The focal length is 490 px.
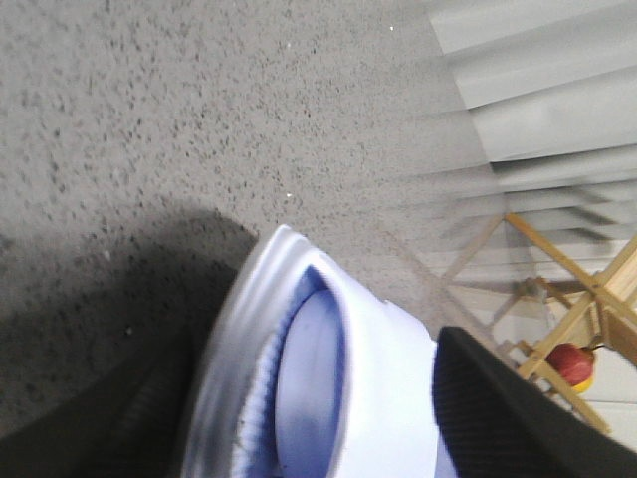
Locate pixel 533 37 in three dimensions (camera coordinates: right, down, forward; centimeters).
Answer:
(25.7, -21.8, 59.2)

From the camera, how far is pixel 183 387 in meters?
0.103

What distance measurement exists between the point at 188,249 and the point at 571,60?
0.584m

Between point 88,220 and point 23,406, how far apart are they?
5.1 centimetres

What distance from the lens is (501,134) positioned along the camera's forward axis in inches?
30.16

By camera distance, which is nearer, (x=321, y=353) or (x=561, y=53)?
(x=321, y=353)

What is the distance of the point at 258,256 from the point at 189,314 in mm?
61

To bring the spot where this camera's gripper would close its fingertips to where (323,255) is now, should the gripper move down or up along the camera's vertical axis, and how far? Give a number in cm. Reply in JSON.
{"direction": "up", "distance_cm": 2.3}

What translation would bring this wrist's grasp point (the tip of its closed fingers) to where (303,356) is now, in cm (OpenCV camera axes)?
(-0.4, 0.1, 0.6)

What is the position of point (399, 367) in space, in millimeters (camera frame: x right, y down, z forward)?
(21, 38, 127)

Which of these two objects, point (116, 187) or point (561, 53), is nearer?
point (116, 187)

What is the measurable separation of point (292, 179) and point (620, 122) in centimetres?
66.3

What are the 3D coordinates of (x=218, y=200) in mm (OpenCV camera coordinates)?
(-41, -7, 197)

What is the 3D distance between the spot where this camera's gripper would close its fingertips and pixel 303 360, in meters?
0.007

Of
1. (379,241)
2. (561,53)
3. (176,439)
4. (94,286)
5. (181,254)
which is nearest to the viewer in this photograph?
(176,439)

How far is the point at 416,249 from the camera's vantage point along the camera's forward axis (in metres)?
0.426

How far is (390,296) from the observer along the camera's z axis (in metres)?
0.358

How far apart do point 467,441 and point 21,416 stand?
10.6cm

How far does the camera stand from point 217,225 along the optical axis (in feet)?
0.640

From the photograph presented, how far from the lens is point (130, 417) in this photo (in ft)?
0.250

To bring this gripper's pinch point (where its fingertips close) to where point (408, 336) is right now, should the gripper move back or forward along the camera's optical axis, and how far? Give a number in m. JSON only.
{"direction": "forward", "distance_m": 0.023}

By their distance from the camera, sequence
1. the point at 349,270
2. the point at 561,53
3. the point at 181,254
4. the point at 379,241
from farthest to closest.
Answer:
1. the point at 561,53
2. the point at 379,241
3. the point at 349,270
4. the point at 181,254

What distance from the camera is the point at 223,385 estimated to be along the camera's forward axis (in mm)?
111

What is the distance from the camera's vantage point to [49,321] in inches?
5.18

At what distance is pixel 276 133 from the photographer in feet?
0.788

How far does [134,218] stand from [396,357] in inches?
3.67

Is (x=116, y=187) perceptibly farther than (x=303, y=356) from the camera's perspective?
Yes
